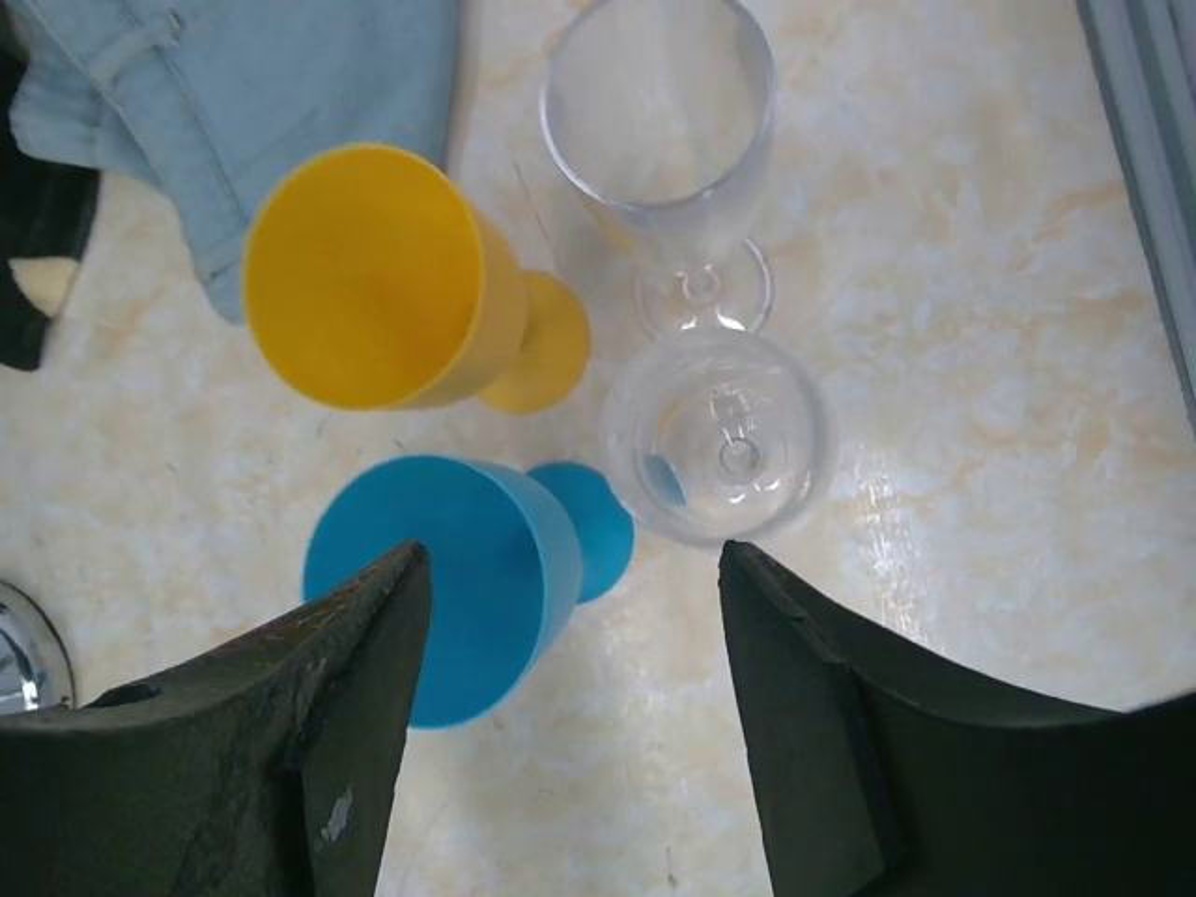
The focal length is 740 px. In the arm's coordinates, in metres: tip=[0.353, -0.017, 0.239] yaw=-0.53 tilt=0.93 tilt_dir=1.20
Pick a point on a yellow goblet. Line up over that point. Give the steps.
Yellow goblet: at (393, 299)
Going straight down, the gripper lands at: (676, 513)
Offset right in the image ~ -0.105 m
Offset up in the image ~ 0.089 m
Image right, in the arm's axes = (cos(yaw), sin(yaw)) = (cos(-0.53), sin(-0.53)) = (0.863, -0.506)
Image up, in the arm's axes = (-sin(yaw), cos(yaw)) = (0.506, 0.863)
Move = offset right * image right + offset up * image up = -0.105 * (0.863, -0.506) + 0.089 * (0.506, 0.863) = (-0.046, 0.130) m
Goal = tip + move = (0.353, -0.017) + (-0.046, 0.130) = (0.307, 0.113) m
Distance to move = sqrt((-0.046)**2 + 0.130**2) = 0.138 m
Lined up to begin with (within 0.02 m)? 0.138 >= 0.02, so no
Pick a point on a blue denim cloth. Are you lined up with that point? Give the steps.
Blue denim cloth: at (200, 98)
Going straight down, the gripper lands at: (676, 513)
Offset right in the image ~ -0.255 m
Offset up in the image ~ 0.223 m
Image right, in the arm's axes = (cos(yaw), sin(yaw)) = (cos(-0.53), sin(-0.53)) = (0.863, -0.506)
Image up, in the arm's axes = (-sin(yaw), cos(yaw)) = (0.506, 0.863)
Move = offset right * image right + offset up * image up = -0.255 * (0.863, -0.506) + 0.223 * (0.506, 0.863) = (-0.107, 0.321) m
Goal = tip + move = (0.353, -0.017) + (-0.107, 0.321) = (0.246, 0.304) m
Distance to move = sqrt((-0.107)**2 + 0.321**2) = 0.338 m
Lined up (within 0.02 m)? 0.338 >= 0.02, so no
